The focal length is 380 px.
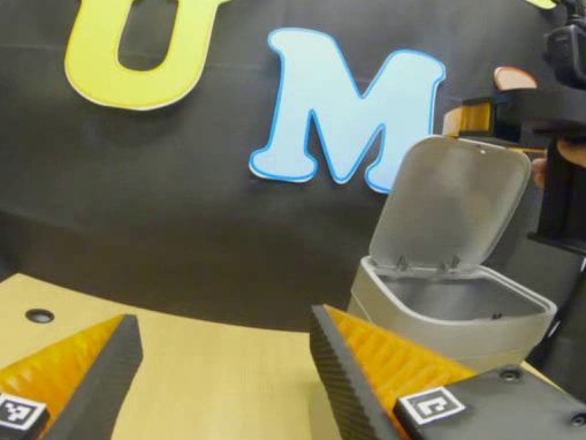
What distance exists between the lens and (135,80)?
572 millimetres

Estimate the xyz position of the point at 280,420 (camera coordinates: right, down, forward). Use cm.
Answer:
(0.0, 34.2, 47.4)

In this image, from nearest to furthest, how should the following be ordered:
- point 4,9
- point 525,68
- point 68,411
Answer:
point 68,411 → point 4,9 → point 525,68

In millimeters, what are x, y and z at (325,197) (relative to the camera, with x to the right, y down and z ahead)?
(60, -46, 681)

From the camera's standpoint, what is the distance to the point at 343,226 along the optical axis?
0.70 meters

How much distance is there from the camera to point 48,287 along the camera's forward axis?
640 mm

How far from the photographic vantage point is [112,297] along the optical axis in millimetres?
673

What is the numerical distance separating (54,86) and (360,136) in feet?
1.97

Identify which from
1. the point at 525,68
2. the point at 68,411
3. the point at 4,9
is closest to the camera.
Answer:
the point at 68,411

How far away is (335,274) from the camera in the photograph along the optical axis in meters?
0.72

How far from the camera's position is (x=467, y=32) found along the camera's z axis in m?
0.65

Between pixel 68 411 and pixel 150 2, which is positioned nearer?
pixel 68 411

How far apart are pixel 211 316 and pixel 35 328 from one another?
341 mm

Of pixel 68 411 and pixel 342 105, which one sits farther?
pixel 342 105

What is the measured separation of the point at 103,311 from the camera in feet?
2.08

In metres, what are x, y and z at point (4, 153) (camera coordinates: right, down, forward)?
(-0.576, -0.126, 0.562)

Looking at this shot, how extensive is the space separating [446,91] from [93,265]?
811 millimetres

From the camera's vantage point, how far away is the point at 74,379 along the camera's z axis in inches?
3.66

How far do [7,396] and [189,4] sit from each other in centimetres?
71.6

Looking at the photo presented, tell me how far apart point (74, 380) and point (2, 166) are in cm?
72.0

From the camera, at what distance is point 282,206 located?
67.1 cm

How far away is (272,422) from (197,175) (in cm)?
48.7
